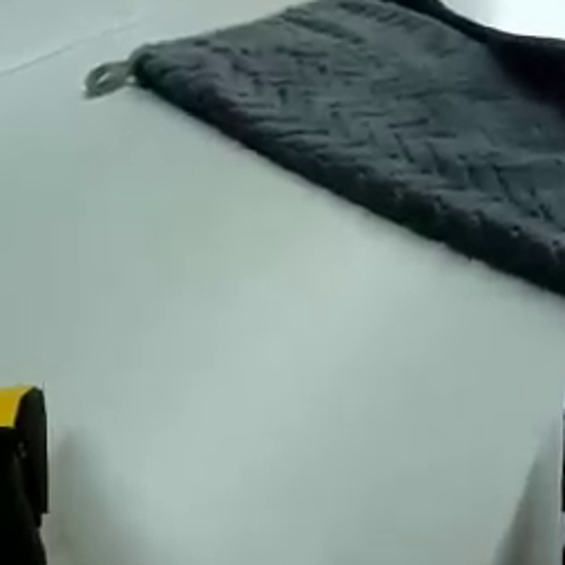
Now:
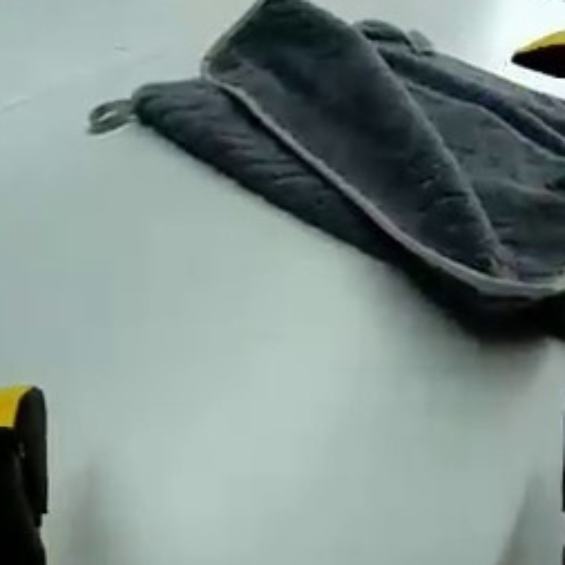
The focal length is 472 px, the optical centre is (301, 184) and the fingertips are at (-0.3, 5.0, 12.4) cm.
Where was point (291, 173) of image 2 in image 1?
[295, 130]
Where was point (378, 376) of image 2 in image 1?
[385, 345]
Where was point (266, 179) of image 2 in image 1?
[270, 137]
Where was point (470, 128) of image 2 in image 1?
[478, 92]
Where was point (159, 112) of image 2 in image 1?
[158, 72]
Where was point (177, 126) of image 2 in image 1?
[177, 85]
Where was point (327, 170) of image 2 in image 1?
[332, 129]
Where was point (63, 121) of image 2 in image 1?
[58, 86]
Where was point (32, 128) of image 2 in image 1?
[26, 94]
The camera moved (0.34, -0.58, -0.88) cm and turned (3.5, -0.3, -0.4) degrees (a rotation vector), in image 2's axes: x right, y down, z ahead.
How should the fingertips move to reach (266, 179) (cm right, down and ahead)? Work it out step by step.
Same point in image 1: (270, 137)
Lens distortion: too large to triangulate
Depth by eye ≈ 25.8 cm
Right of the camera = (x - centre x) * depth / focal length = (266 - 301) * 25.8 / 472 = -1.9 cm
Down from the camera = (y - centre y) * depth / focal length = (179 - 184) * 25.8 / 472 = -0.3 cm
From the fingertips = (right, down, depth) - fingertips = (-1.9, -0.3, 25.8) - (-0.3, 5.0, 12.4) = (-1.6, -5.3, 13.4) cm
If I closed now, would that point be between the fingertips? no
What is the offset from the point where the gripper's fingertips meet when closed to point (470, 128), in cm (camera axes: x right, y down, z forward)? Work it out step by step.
Same point in image 1: (478, 92)
Lens distortion: large, but it has little effect on this depth
Without the rotation = (478, 92) rotated by (-3.5, 0.3, 0.4) degrees = (480, 123)
Disparity in x = 480 - 470 = 10 px
Pixels from centre = 480 - 301 = 179 px
Depth = (focal length * move right - pixels from centre * move ahead) / disparity = (472 * 0.34 - 179 * (-0.88)) / 10 = (160.48 - (-157.52)) / 10 = 318 / 10 = 31.8 cm
Right of the camera ≈ 11.9 cm
Down from the camera ≈ -4.0 cm
From the fingertips = (right, down, depth) - fingertips = (11.9, -4.0, 31.8) - (-0.3, 5.0, 12.4) = (12.2, -9.0, 19.4) cm
If I closed now, would that point be between the fingertips? no
